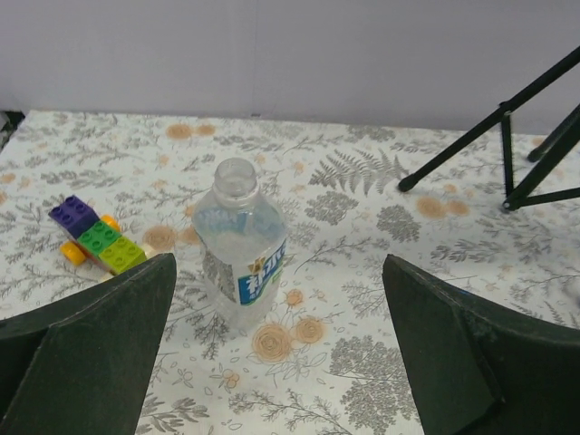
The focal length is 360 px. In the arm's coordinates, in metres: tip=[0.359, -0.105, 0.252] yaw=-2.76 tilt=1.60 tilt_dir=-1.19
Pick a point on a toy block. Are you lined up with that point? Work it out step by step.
Toy block: at (73, 215)
Spot straight below the gripper: (255, 407)
Gap right in the picture ≈ -0.194 m
Gap up in the picture ≈ 0.152 m
Picture right, in the arm's axes = (cos(yaw), sin(yaw)) = (cos(-2.76), sin(-2.76)) = (-0.928, -0.372)
Picture up, in the arm's axes = (-sin(yaw), cos(yaw)) = (0.372, -0.928)
Move = gap right × picture right + gap up × picture up = -0.194 × (-0.928, -0.372) + 0.152 × (0.372, -0.928) = (0.237, -0.069) m
Goal = tip + move = (0.359, -0.105) + (0.237, -0.069) = (0.596, -0.174) m
Distance to move = √(0.237² + (-0.069)²) = 0.247 m
Lined up (within 0.02 m)? 0.247 ≥ 0.02, so no
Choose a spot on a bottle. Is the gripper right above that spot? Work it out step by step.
Bottle: at (238, 224)
Spot straight below the gripper: (255, 407)
Gap right in the picture ≈ -0.024 m
Gap up in the picture ≈ 0.077 m
Picture right, in the arm's axes = (cos(yaw), sin(yaw)) = (cos(-2.76), sin(-2.76)) = (-0.928, -0.372)
Picture up, in the arm's axes = (-sin(yaw), cos(yaw)) = (0.372, -0.928)
Move = gap right × picture right + gap up × picture up = -0.024 × (-0.928, -0.372) + 0.077 × (0.372, -0.928) = (0.051, -0.063) m
Goal = tip + move = (0.359, -0.105) + (0.051, -0.063) = (0.410, -0.168) m
Distance to move = √(0.051² + (-0.063)²) = 0.081 m
Lined up (within 0.02 m)? 0.081 ≥ 0.02, so no
